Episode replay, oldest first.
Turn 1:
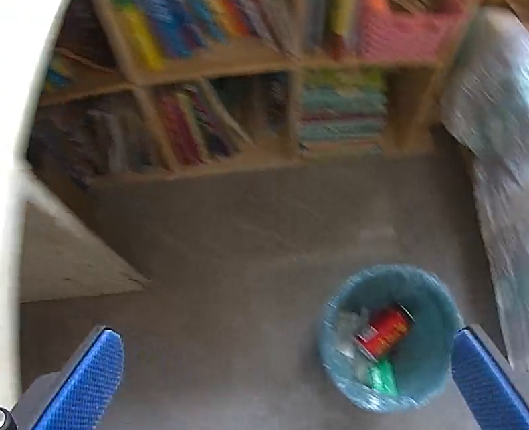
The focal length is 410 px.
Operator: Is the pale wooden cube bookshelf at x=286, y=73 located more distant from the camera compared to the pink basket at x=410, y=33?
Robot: Yes.
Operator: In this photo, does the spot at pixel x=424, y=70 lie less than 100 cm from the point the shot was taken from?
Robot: Yes.
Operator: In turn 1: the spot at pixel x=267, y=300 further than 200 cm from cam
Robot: No.
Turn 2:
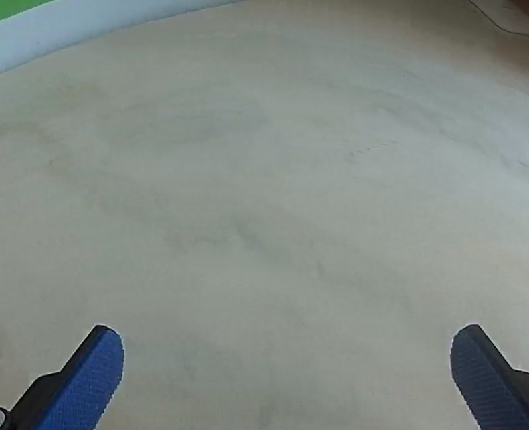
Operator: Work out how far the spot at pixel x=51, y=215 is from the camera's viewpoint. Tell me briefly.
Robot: Close to 32.9 cm.
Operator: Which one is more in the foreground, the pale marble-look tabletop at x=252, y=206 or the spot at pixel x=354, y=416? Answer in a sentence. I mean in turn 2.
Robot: The nearer one is the spot at pixel x=354, y=416.
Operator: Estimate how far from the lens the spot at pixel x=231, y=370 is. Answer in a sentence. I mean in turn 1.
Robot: The camera is 86.8 cm from the spot at pixel x=231, y=370.
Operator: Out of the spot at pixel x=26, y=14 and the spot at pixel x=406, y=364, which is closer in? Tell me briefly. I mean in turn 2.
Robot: The spot at pixel x=406, y=364, by the look of it.
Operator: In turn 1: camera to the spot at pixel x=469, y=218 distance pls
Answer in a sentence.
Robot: It's roughly 99.9 cm from the lens.
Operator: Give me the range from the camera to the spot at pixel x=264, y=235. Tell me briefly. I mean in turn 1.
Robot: Roughly 99.2 cm.
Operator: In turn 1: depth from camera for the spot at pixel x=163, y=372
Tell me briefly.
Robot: Maybe 86.5 cm.
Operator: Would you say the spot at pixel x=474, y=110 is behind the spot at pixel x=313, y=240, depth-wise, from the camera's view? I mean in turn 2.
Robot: Yes.
